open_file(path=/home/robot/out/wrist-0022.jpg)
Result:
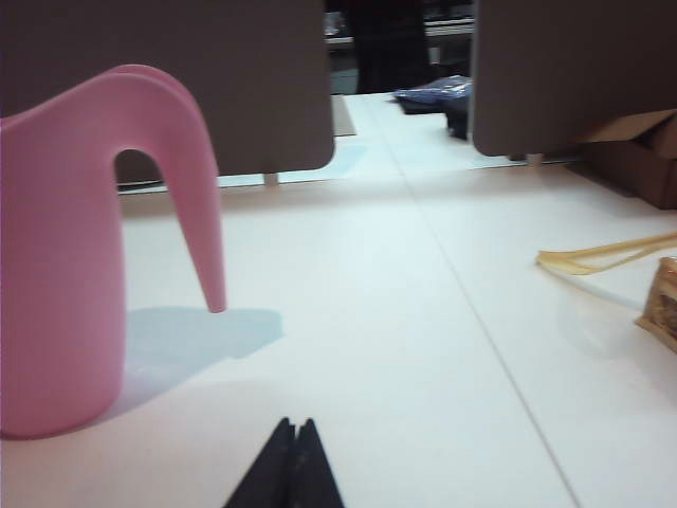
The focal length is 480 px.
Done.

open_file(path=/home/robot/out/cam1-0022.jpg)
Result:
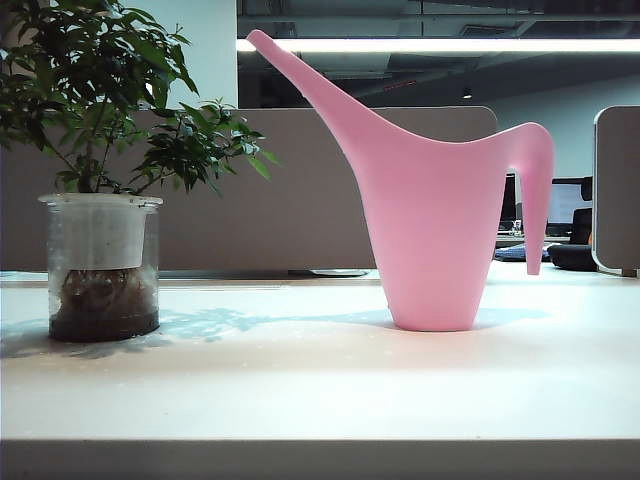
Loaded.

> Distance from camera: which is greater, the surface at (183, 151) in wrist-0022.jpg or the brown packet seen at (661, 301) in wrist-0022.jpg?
the brown packet seen at (661, 301) in wrist-0022.jpg
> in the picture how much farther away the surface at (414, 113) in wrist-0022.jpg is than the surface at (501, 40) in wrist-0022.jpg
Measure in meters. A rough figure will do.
0.50 m
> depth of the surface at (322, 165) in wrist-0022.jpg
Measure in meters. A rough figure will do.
0.72 m
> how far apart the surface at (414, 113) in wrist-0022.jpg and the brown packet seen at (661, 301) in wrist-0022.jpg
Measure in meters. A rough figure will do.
0.87 m
